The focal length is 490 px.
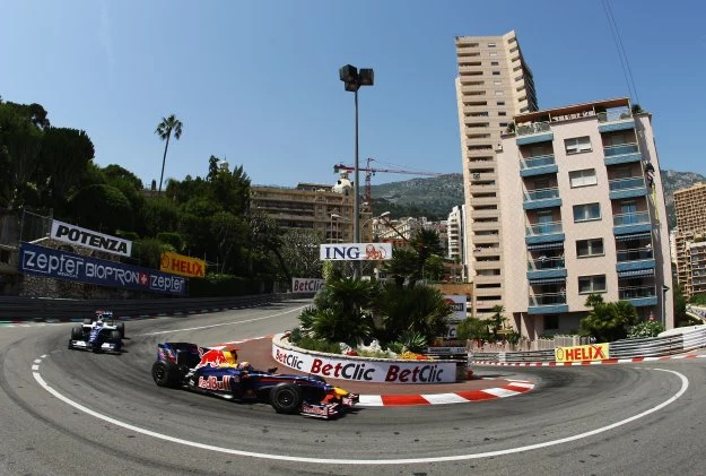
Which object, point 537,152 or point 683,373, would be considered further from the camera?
point 537,152

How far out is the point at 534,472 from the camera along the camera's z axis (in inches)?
243

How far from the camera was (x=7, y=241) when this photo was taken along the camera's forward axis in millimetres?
31094

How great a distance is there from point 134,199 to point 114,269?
23805 mm

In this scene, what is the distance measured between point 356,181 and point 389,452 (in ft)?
42.1

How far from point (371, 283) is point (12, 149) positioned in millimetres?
39494

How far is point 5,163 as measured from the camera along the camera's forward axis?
141 feet

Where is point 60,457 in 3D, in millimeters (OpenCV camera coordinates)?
(-3783, 2834, 6348)

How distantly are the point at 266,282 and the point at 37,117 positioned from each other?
4030 centimetres

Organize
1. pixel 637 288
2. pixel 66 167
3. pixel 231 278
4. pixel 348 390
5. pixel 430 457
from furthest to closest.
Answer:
pixel 231 278 → pixel 66 167 → pixel 637 288 → pixel 348 390 → pixel 430 457

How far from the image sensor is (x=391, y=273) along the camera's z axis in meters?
22.6

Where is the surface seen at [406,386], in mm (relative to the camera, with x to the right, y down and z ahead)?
(1608, 4482, 14867)

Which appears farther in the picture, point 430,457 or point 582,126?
point 582,126

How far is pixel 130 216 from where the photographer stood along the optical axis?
53.1 meters

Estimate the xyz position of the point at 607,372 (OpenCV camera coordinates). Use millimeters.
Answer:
(10015, 5297, 19344)

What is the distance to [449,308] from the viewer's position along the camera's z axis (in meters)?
20.4

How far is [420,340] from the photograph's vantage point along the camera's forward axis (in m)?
17.5

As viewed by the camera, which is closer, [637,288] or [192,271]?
[637,288]

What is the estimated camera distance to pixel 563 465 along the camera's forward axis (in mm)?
6441

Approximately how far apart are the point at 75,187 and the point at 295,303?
94.1ft

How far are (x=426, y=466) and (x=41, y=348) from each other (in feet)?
49.0

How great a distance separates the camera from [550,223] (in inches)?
1731

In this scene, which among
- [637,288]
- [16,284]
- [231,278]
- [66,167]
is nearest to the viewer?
[16,284]
